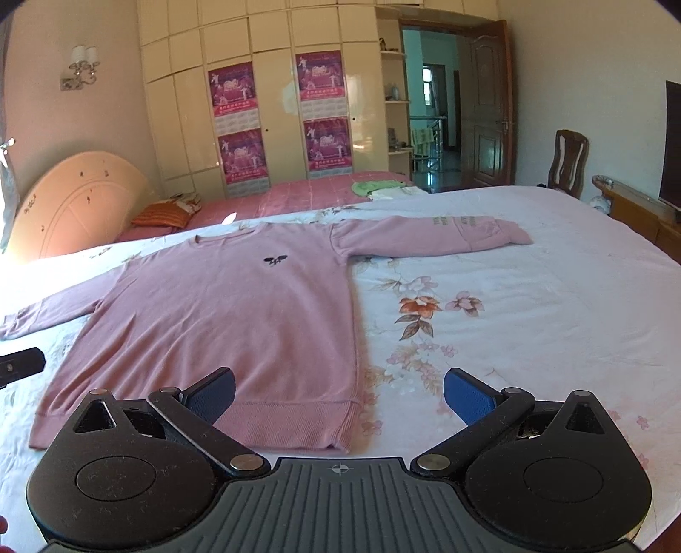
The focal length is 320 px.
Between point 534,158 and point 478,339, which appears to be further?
point 534,158

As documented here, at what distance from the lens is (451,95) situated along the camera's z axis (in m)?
3.53

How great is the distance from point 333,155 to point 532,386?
2.69 metres

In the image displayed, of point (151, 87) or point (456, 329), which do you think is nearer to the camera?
point (456, 329)

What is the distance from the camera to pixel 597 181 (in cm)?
128.2

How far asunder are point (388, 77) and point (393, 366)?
9.841ft

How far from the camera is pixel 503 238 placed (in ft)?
1.52

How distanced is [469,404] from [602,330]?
0.993 feet

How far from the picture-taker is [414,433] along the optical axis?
0.22 m

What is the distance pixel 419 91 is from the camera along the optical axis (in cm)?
304.4

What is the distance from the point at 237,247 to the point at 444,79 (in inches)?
171.66

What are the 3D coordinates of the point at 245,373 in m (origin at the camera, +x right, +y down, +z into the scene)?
(-0.089, 0.073, 0.283)

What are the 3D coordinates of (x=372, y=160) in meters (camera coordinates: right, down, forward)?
(0.283, -1.215, 2.654)

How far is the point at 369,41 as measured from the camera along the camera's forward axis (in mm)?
2046

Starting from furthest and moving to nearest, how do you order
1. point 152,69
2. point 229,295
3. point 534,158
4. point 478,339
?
point 534,158
point 152,69
point 229,295
point 478,339

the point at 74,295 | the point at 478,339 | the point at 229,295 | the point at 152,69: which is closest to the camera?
the point at 478,339

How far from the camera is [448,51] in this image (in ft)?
9.87

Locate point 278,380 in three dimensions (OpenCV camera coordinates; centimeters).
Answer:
(-5.5, 7.5, 27.4)

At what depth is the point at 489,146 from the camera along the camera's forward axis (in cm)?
296.1

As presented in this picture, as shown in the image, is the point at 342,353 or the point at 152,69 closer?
the point at 342,353

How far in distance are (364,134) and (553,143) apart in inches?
67.01

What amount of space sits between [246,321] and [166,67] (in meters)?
2.81

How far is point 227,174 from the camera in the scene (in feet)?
8.19
